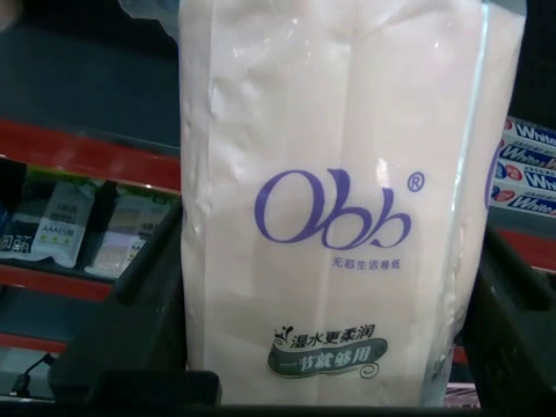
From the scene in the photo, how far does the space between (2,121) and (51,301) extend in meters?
0.80

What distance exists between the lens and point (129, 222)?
2.517ft

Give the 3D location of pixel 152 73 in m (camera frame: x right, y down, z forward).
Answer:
(-0.143, -0.154, 0.434)

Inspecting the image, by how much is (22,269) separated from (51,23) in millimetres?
449

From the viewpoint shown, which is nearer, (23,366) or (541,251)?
(541,251)

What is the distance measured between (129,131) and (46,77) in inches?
4.44

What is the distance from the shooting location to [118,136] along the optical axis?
0.38m

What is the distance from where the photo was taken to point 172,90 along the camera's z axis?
42.6cm

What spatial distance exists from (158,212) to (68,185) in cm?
18.1

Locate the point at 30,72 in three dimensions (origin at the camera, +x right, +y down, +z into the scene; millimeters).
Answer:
(-259, -143, 399)

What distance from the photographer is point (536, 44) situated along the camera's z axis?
545mm

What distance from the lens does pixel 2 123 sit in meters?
0.36

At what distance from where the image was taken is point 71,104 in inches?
15.25

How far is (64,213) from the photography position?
2.394ft

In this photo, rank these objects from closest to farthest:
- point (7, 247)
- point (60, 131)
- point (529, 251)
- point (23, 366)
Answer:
point (60, 131), point (529, 251), point (7, 247), point (23, 366)

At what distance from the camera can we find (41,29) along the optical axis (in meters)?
0.43
